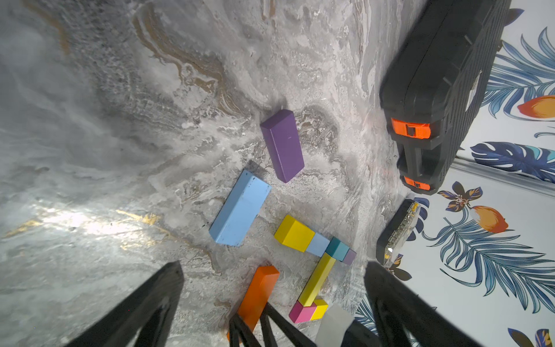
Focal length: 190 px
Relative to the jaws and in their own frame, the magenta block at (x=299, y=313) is 4 cm right, 26 cm down and 12 cm forward.
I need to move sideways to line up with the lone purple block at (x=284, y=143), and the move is 1 cm right.
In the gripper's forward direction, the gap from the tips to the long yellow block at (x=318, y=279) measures 15 cm.
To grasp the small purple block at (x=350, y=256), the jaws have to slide right.
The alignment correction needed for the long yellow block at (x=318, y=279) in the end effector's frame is 8 cm right and 22 cm down.
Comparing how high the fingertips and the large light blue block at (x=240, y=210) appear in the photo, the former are lower.
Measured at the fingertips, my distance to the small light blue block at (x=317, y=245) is 20 cm.
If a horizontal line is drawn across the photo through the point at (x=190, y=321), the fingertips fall above it.
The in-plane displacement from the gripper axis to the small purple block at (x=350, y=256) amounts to 16 cm right and 25 cm down.
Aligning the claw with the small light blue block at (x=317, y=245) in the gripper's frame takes 6 cm right and 14 cm down.
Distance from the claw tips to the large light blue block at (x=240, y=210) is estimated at 8 cm.
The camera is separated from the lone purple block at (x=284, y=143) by 17 cm.
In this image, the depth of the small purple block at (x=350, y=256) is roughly 40 cm.
